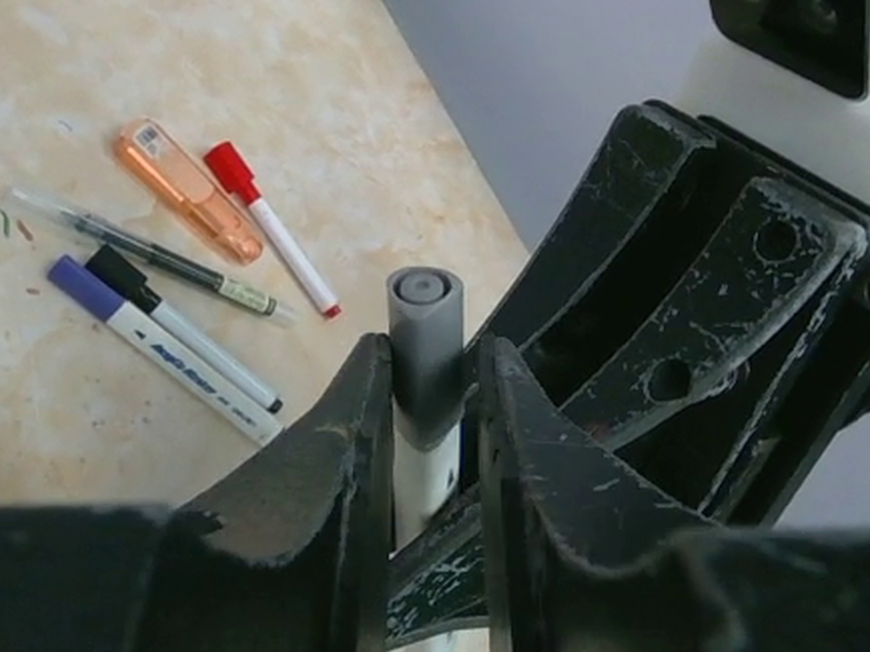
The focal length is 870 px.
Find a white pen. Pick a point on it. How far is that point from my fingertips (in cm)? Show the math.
Where the fingertips would meet: pixel (439, 362), depth ≈ 14.9 cm
White pen: pixel (233, 173), depth ≈ 43.7 cm
Forward = object depth − fingertip depth = 43.7 − 14.9 = 28.8 cm
Right of the fingertips ≈ -10.4 cm
Down from the fingertips ≈ -5.7 cm
Total distance = √(forward² + right² + down²) = √(28.8² + (-10.4)² + (-5.7)²) = 31.1 cm
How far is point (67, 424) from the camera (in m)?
0.322
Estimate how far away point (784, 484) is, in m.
0.187
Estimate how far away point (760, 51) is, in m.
0.187
